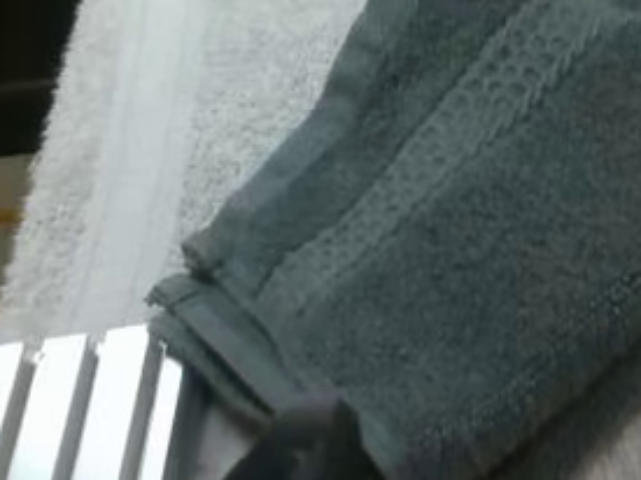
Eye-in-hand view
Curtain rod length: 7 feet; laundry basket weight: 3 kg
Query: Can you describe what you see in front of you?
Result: A dark grey folded towel with a textured woven band lies across the view, next to a fluffy white towel with a smooth band. At the lower left is a bright white slatted object, and a dark, blurry shape pokes in at the bottom edge. The picture is somewhat blurry.
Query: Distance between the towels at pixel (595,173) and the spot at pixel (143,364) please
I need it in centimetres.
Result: About 13.8 centimeters.
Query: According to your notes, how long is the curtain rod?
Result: 7 feet
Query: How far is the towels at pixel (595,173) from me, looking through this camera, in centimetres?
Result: About 34.4 centimeters.
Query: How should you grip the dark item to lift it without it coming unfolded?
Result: Pinch all its layers together
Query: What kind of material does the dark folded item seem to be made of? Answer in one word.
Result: Fabric
